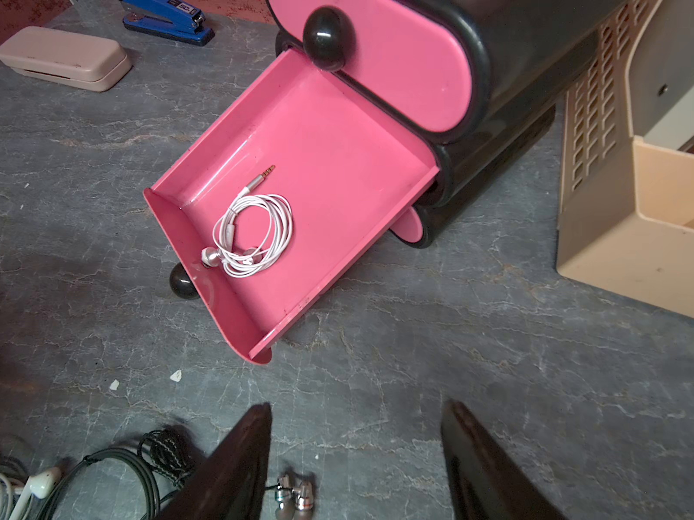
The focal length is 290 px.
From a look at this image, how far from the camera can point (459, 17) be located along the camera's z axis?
121 mm

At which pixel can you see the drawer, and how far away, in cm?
(337,148), 24.7 cm

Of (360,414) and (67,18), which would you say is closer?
(360,414)

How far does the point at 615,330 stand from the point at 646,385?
0.133 feet

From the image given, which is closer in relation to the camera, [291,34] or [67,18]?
[291,34]

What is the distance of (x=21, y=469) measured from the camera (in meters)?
0.216

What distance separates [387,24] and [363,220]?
116 mm

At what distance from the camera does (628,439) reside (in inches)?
8.23

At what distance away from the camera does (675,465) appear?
0.202m

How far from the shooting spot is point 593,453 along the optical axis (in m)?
0.206

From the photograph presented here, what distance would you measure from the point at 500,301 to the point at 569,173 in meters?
0.155

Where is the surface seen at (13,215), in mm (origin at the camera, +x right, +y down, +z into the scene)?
(-353, -44, 315)

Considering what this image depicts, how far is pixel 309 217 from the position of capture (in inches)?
9.47

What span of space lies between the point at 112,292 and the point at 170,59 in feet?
1.129

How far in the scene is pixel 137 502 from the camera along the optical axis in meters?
0.205

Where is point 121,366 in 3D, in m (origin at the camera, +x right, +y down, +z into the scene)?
(-0.185, 0.081, 0.244)

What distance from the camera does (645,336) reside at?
9.41 inches

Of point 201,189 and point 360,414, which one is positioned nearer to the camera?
point 360,414
